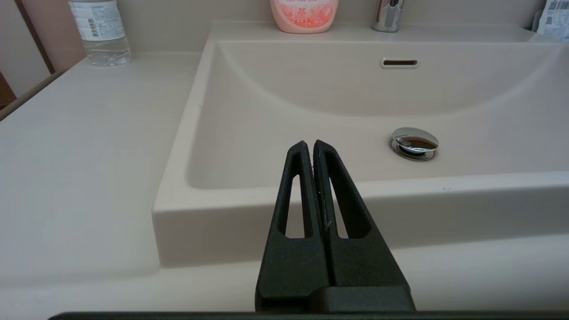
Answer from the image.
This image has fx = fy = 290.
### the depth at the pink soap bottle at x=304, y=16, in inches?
Approximately 17.6 inches.

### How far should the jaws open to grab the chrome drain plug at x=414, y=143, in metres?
That'd be about 0.065 metres.

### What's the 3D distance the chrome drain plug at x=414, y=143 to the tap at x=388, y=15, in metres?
I'd say 0.229 metres.

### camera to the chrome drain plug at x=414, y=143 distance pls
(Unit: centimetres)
Depth: 41.6 centimetres.

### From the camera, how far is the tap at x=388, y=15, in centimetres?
47.9 centimetres or so.

